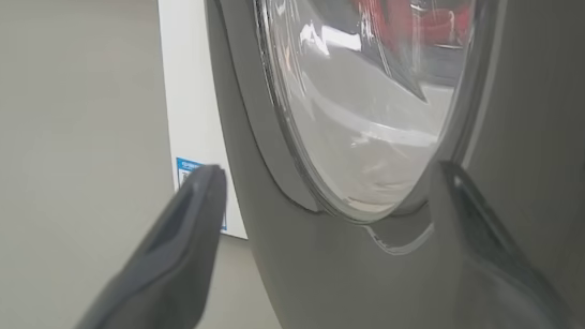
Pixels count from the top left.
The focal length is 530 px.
* **range to the point at (28, 194) (cm):** 83
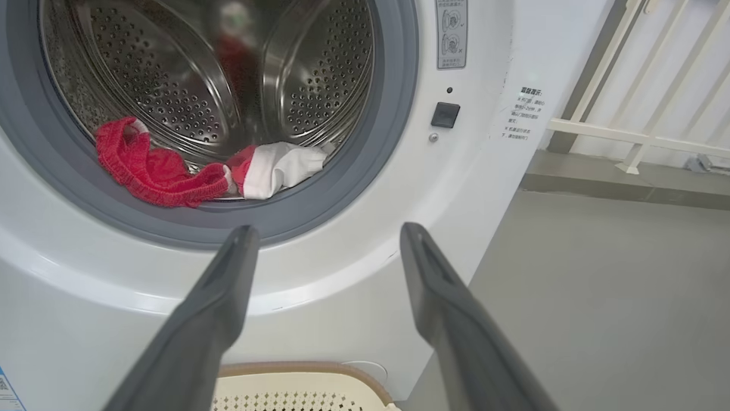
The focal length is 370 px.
* **range to the point at (328, 392) (cm):** 48
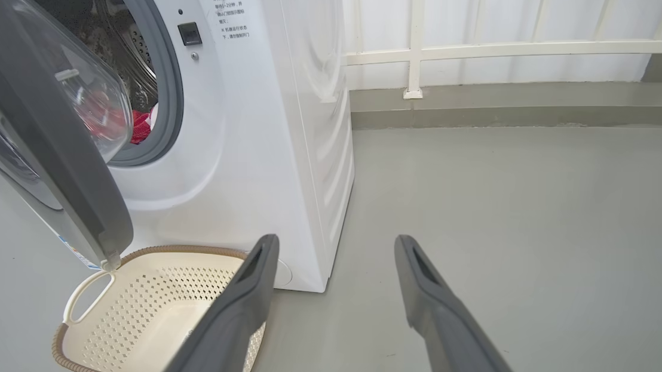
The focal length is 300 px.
* **range to the point at (273, 114) (cm):** 36
